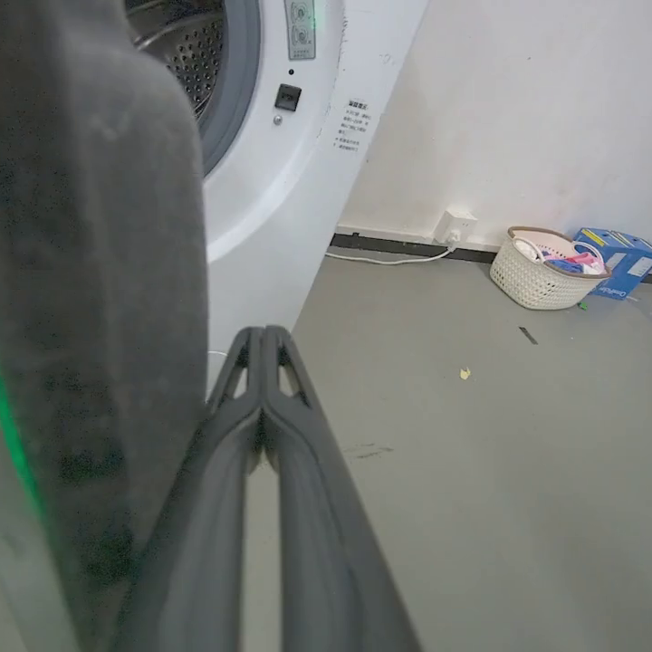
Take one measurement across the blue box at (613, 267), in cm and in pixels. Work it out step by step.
Actual size ≈ 20.8 cm
Edges: (608, 296), (621, 233)
Size in pixels = √((621 - 608)² + (296 - 233)²) = 64 px
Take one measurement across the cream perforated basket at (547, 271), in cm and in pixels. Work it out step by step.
Actual size ≈ 27.5 cm
Edges: (498, 253), (592, 289)
Size in pixels = √((592 - 498)² + (289 - 253)²) = 101 px
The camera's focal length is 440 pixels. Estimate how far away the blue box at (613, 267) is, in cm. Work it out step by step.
Distance from the camera = focal length × actual size / size in pixels = 440 × 20.8 / 64 = 143.0 cm
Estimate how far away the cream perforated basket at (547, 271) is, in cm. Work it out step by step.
Distance from the camera = focal length × actual size / size in pixels = 440 × 27.5 / 101 = 119.8 cm
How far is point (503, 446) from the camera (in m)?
0.836
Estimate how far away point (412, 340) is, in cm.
101.0
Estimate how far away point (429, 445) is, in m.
0.791
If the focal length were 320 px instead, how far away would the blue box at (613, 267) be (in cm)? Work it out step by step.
Distance from the camera = focal length × actual size / size in pixels = 320 × 20.8 / 64 = 104.0 cm
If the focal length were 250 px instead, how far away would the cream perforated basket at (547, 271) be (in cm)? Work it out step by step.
Distance from the camera = focal length × actual size / size in pixels = 250 × 27.5 / 101 = 68.1 cm
